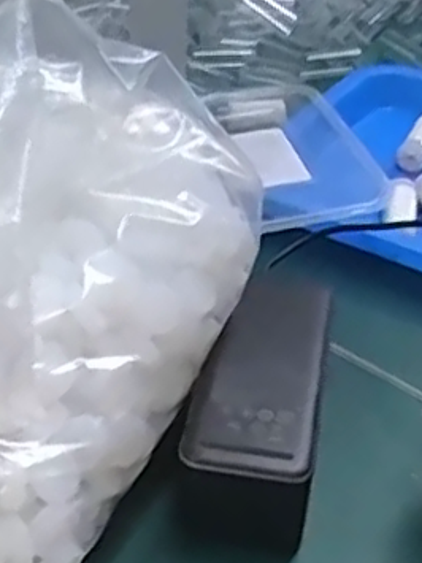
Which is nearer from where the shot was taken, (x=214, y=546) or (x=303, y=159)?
(x=214, y=546)

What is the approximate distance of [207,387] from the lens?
14.95 inches

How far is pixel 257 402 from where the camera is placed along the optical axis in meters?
0.370

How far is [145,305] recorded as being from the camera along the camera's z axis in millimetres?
351

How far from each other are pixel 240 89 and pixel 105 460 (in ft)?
1.363

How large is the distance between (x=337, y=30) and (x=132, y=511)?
51.9 cm

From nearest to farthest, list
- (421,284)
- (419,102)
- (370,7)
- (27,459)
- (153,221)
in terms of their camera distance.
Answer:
1. (27,459)
2. (153,221)
3. (421,284)
4. (419,102)
5. (370,7)

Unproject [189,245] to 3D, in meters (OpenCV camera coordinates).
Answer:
(-0.009, -0.015, 0.379)

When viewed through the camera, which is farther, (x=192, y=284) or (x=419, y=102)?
(x=419, y=102)

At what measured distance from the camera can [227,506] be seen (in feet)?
1.226

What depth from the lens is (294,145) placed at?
1.906 ft

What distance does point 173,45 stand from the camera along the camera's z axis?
2.287 ft

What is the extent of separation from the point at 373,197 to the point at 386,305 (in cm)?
7.1

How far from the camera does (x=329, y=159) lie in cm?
56.3

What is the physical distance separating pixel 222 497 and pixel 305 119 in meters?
0.315

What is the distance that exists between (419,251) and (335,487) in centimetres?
15.7

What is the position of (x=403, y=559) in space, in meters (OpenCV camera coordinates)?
(0.082, 0.118, 0.371)

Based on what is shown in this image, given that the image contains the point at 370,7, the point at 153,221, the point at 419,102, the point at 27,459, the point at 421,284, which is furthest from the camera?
the point at 370,7

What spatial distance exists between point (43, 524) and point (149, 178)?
15.8 cm

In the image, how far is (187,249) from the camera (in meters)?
0.377

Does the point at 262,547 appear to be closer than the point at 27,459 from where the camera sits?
No

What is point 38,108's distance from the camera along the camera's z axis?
0.333 meters

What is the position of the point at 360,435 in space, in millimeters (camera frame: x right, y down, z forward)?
(73, 75, 429)
